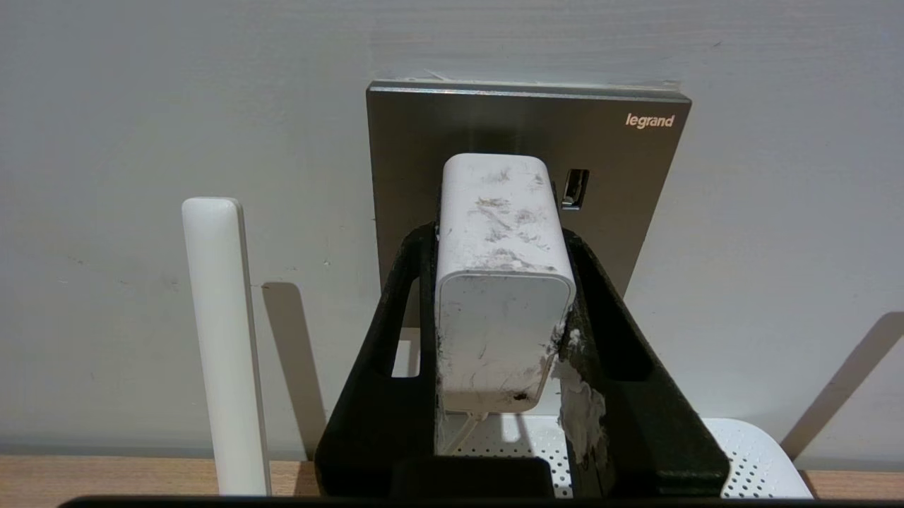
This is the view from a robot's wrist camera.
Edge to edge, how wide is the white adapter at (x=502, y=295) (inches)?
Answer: 1.2
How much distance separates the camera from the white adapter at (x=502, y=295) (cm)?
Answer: 10.0
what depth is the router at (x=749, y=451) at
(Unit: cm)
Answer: 20.7
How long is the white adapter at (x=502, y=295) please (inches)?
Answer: 2.7
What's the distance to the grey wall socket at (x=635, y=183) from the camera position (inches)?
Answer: 5.5
